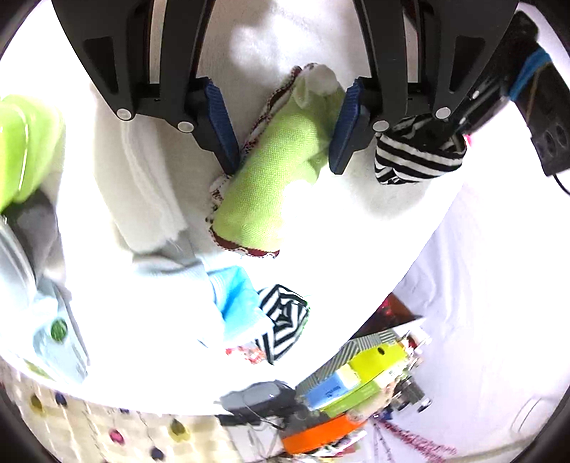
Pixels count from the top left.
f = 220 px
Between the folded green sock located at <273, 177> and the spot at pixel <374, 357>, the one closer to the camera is the folded green sock located at <273, 177>.
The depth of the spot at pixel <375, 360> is 415 millimeters.
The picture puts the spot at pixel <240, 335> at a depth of 138 millimeters.
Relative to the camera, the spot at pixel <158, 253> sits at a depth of 116 millimeters.
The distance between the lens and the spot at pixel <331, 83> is 92 millimeters.
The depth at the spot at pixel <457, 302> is 733 millimeters.
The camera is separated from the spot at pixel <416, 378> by 715 millimeters.
